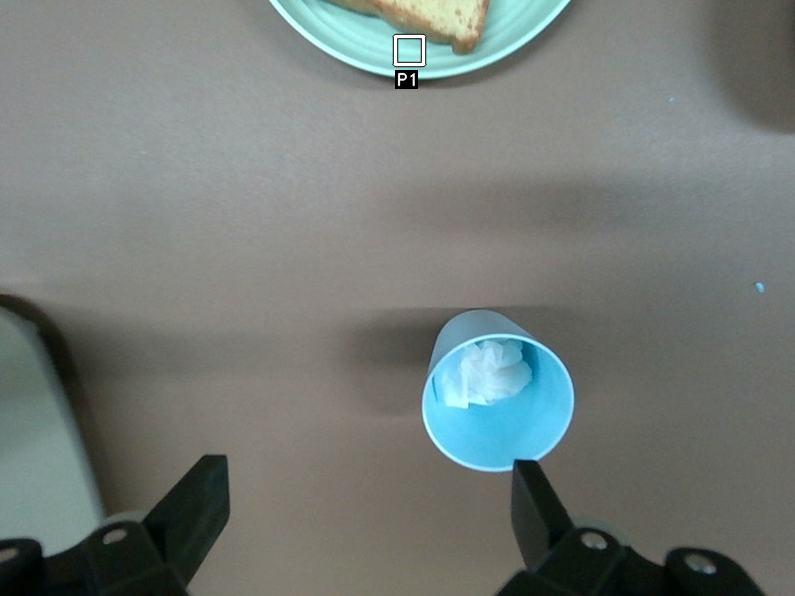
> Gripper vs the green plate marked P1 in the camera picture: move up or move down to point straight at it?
up
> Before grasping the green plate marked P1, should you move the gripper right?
yes
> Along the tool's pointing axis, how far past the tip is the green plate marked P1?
12.0 cm
